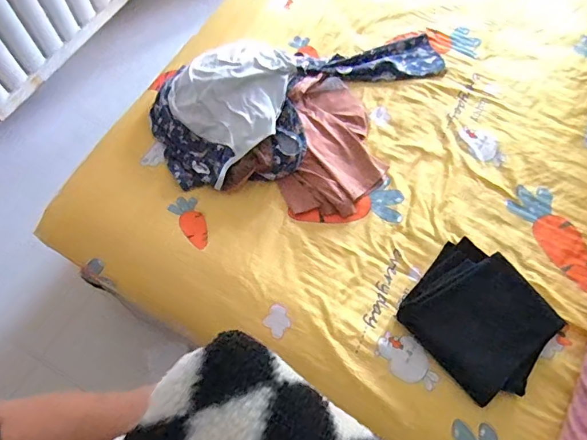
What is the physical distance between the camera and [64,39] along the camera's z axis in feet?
5.968

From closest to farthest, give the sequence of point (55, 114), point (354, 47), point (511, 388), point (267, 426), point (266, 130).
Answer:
point (267, 426), point (511, 388), point (266, 130), point (354, 47), point (55, 114)

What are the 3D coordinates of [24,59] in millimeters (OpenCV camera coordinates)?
(-1033, -618, 1723)

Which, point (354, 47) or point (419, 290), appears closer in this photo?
point (419, 290)

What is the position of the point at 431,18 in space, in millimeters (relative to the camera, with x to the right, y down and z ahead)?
(422, -616, 1370)

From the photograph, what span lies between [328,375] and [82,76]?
1686mm

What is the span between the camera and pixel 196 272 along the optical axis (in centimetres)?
100.5

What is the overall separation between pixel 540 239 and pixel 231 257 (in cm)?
72.7

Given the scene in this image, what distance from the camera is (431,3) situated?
141.4 centimetres

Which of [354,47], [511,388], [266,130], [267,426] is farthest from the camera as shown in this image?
[354,47]

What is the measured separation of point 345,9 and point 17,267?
63.81 inches

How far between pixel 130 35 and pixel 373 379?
184.0 cm

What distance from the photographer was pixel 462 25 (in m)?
1.363

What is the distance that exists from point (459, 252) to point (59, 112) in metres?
1.719

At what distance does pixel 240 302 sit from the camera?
971 mm

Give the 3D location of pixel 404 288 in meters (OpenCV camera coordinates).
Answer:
(0.243, 0.149, 0.981)

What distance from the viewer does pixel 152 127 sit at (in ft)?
3.666

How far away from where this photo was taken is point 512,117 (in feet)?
3.978

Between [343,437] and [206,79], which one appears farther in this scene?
[206,79]

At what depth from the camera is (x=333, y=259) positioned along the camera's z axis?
100.2 centimetres

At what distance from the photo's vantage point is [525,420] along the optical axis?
861 mm

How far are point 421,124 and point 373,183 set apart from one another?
0.244 metres
